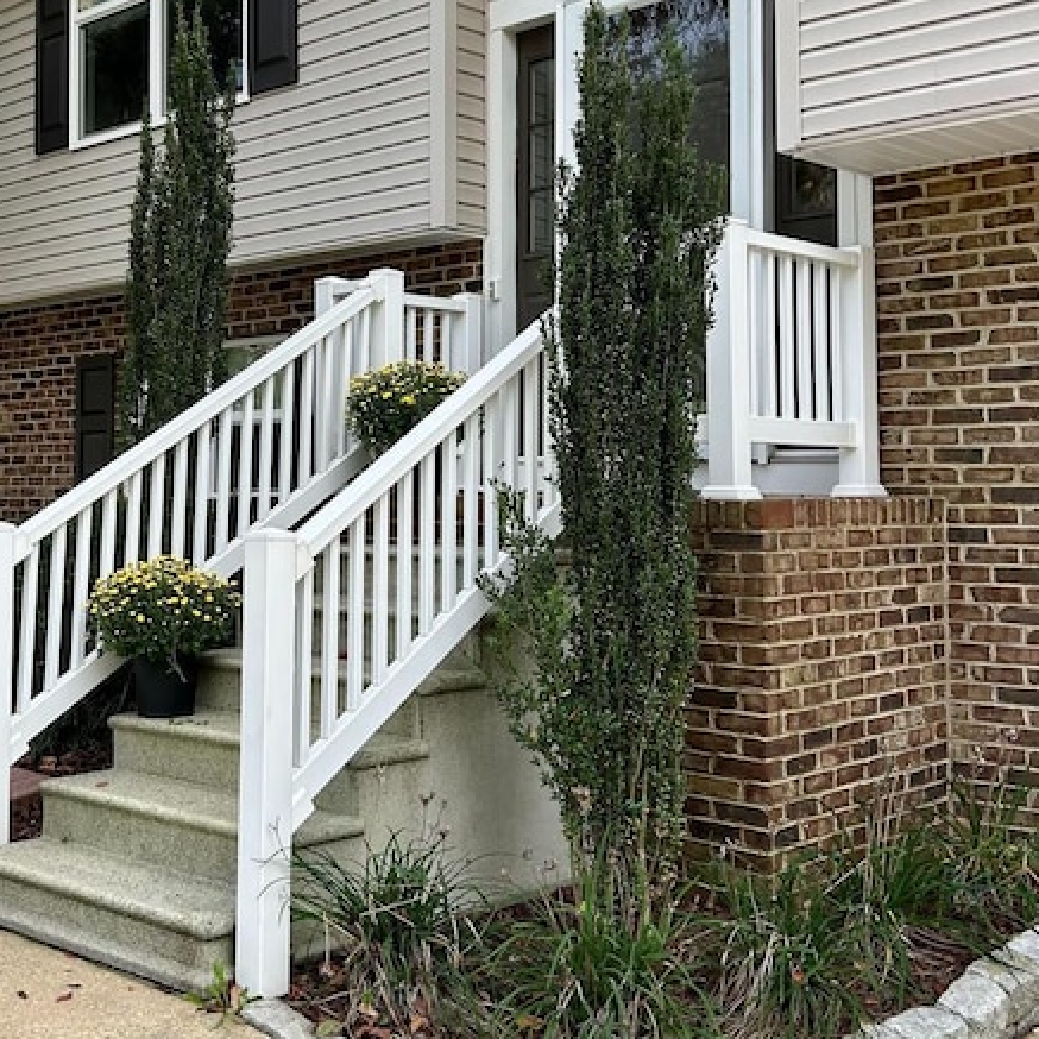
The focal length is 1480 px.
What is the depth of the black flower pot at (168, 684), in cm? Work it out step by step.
Edge pixels: (131, 687), (197, 687)
Physical size ≈ 23.1 cm
Size in pixels = 197 - 131 = 66 px
Distance = focal length * physical size / size in pixels = 1480 * 23.1 / 66 = 518.0 cm
